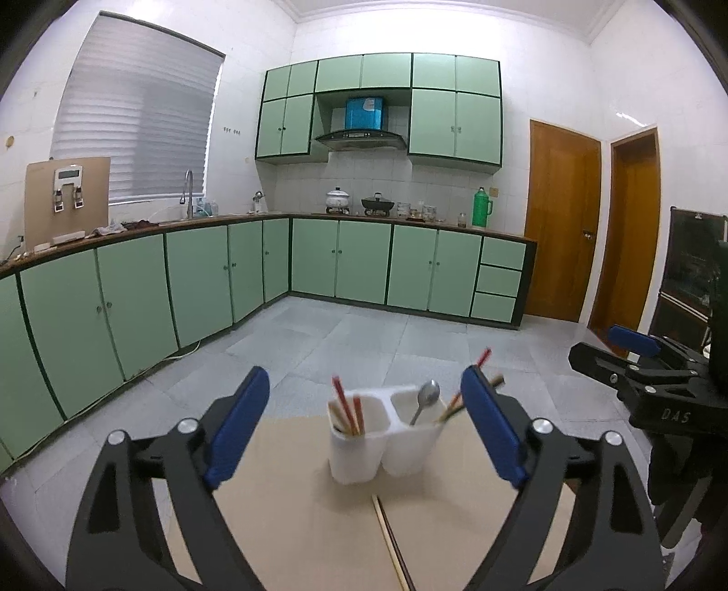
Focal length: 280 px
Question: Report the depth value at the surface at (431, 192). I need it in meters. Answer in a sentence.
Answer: It's about 2.52 meters away.

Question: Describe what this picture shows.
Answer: A robot gripper's two dark fingers with blue pads reach over a tan tabletop holding a white two-part utensil holder, in a tiled kitchen with green cabinets, while another robotic arm is visible on the right.

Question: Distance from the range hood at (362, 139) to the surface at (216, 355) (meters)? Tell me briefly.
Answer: approx 2.03 meters

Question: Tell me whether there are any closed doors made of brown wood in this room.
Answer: Yes, there are.

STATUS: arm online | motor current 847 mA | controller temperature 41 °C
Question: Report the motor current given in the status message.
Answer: 847 mA

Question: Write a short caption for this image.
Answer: A gripper hovers near a white utensil holder in a kitchen with green cabinets.

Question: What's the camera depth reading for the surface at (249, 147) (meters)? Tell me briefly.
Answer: About 2.33 meters from the camera.

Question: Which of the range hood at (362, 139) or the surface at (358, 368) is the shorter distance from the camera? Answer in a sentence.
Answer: The closer one is the surface at (358, 368).

